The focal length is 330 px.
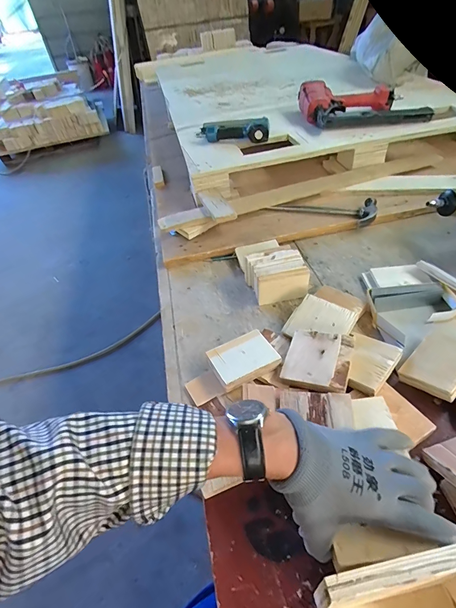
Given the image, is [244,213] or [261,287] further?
[244,213]

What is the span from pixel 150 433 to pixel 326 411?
0.223 metres

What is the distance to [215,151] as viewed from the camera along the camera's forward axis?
90.4cm

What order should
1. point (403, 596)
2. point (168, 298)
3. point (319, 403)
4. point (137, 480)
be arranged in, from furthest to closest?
point (168, 298)
point (319, 403)
point (403, 596)
point (137, 480)

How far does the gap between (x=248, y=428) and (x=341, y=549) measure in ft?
0.470

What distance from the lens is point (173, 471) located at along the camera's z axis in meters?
0.267

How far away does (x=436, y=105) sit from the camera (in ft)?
3.086

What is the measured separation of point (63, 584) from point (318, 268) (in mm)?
1006

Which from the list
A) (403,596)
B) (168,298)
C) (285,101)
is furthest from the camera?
(285,101)

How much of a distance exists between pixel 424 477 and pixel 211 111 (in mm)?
1186

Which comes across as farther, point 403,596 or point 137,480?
point 403,596

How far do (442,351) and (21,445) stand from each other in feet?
1.622

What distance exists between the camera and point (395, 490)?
0.978 ft

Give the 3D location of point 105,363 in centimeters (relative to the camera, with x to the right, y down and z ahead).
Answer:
(-50.4, 24.3, 135.7)

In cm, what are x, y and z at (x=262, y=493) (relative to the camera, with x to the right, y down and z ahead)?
(3.9, 21.6, 37.7)

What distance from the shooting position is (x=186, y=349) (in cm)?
54.8

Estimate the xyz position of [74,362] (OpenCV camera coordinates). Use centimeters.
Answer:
(-61.5, 23.3, 131.8)

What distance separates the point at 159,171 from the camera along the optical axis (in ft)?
3.415

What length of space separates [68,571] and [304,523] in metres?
0.881

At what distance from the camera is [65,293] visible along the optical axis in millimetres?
1684

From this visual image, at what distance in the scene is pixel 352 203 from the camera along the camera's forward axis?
31.35 inches

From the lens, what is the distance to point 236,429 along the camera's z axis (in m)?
0.293

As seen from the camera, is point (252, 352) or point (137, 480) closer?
point (137, 480)
